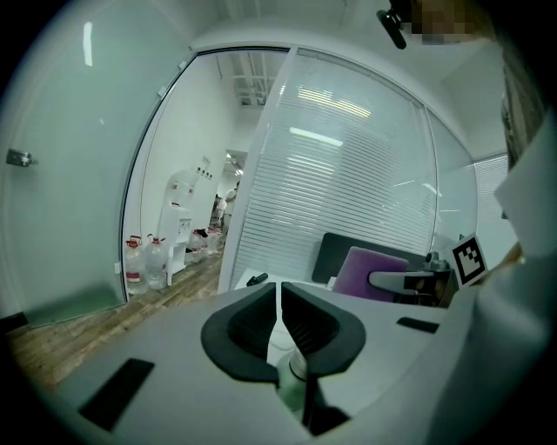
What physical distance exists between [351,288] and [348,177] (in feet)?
1.949

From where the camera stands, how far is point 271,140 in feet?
2.010

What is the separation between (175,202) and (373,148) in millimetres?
1995

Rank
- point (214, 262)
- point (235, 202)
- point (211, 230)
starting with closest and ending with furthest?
point (235, 202)
point (214, 262)
point (211, 230)

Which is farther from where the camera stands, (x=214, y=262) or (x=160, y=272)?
(x=214, y=262)

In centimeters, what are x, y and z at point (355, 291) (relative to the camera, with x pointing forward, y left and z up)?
(19.5, -13.7, -12.6)

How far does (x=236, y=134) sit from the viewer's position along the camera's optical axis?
258.7cm

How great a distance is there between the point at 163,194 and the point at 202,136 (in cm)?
109.6

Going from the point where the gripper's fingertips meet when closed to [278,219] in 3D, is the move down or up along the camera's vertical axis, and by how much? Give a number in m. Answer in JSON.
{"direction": "up", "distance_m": 0.058}

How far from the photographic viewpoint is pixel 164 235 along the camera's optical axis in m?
1.319

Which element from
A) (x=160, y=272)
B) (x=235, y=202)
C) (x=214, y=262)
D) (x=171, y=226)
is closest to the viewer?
(x=235, y=202)

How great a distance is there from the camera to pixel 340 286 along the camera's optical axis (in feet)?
0.715

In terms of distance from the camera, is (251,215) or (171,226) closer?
(251,215)

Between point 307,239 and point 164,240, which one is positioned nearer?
point 307,239

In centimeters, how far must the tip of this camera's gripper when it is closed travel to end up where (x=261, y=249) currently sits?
52.6

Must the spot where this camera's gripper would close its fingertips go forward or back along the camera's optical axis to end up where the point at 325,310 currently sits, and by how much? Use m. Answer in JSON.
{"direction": "back", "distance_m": 0.049}

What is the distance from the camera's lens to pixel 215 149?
7.026 ft

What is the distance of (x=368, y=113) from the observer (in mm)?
614

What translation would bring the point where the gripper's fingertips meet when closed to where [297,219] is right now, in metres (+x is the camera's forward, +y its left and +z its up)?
(0.512, -0.086, 0.058)

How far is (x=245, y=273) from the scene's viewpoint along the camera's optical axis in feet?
1.779

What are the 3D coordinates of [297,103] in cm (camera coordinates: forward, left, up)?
(61.1, -11.4, 68.0)

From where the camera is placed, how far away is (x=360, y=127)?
61.7 centimetres

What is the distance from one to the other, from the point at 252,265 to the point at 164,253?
1255 mm

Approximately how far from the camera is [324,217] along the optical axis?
24.53 inches

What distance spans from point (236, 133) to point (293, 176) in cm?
282.9

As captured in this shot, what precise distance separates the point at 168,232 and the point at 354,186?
1.904 metres

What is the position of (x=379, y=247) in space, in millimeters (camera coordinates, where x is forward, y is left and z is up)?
(561, -518, -136)
